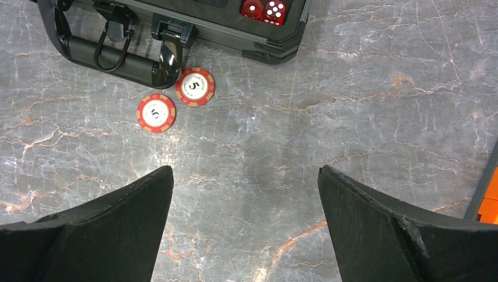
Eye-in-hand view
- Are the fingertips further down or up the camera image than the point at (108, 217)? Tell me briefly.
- In the camera image, the fingertips appear further up.
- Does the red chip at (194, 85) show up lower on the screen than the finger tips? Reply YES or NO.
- NO.
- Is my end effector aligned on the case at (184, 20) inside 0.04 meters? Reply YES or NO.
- NO
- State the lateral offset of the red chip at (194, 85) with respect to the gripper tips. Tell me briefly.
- For the red chip at (194, 85): 0.052 meters left.
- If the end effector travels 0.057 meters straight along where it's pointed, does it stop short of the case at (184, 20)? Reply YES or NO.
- YES
